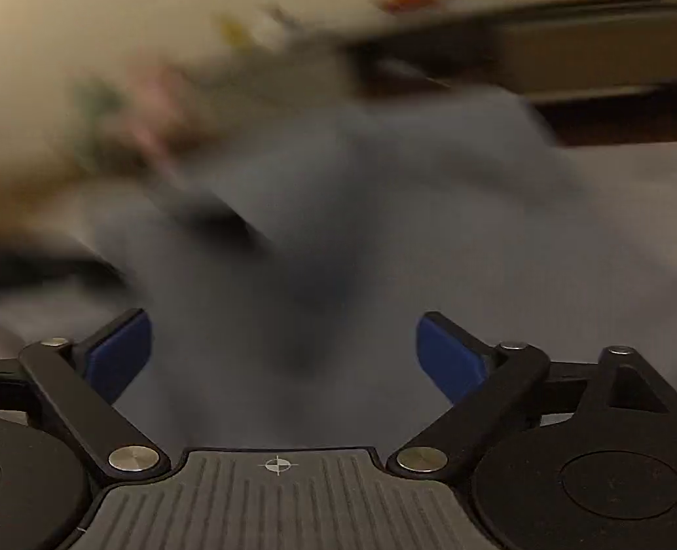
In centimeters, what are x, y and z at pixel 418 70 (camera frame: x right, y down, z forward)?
(29.4, -71.0, 159.8)

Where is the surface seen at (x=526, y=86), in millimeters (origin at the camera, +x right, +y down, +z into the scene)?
(560, -529, 1270)

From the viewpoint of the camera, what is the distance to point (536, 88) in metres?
1.260

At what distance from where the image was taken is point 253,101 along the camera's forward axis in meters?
1.625

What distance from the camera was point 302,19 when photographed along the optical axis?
1685 mm

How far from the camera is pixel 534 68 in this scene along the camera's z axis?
1.228m

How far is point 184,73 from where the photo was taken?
2002 mm

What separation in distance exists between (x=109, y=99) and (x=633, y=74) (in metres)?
2.345

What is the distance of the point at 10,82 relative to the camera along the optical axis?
235.4cm

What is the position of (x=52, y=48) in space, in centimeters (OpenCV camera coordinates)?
(-154.4, -121.1, 210.8)

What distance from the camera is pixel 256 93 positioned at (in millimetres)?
1600

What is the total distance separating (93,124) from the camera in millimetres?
2343

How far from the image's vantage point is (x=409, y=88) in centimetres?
162.8
